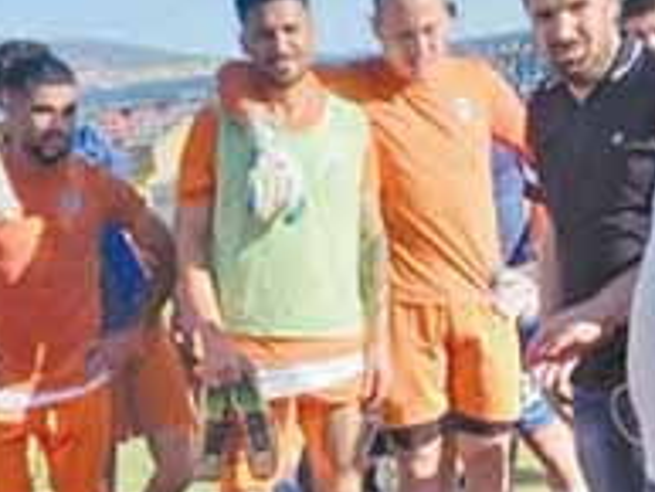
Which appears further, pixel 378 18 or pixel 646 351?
pixel 378 18

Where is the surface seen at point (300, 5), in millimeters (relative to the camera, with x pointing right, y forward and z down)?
(-82, 4387, -747)

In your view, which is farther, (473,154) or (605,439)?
(473,154)

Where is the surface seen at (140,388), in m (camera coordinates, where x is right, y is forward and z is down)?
(-0.72, 5.50, 0.55)

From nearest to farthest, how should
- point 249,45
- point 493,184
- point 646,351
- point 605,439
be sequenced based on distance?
1. point 646,351
2. point 605,439
3. point 249,45
4. point 493,184

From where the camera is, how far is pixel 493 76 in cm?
499

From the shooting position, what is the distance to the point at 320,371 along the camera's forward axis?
439 centimetres

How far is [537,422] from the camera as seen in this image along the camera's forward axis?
5.44 m

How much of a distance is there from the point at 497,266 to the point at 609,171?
3.90 feet

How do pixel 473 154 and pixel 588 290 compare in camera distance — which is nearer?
pixel 588 290

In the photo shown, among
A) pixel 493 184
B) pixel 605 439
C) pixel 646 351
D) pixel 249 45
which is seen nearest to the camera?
pixel 646 351

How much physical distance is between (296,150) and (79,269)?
3.09ft

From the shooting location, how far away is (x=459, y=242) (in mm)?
4719

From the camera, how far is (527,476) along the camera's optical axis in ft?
25.2

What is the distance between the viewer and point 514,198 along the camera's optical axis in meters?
5.71

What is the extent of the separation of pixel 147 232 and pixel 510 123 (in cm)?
134

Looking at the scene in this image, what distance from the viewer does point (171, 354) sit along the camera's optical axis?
18.4 feet

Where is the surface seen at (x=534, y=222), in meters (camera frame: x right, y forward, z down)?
(0.79, 5.32, -0.09)

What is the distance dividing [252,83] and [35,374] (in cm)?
123

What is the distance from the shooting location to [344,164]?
445 cm

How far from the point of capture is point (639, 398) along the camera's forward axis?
8.90 ft

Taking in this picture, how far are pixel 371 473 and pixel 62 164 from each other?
7.73 feet

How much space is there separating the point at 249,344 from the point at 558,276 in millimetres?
1069
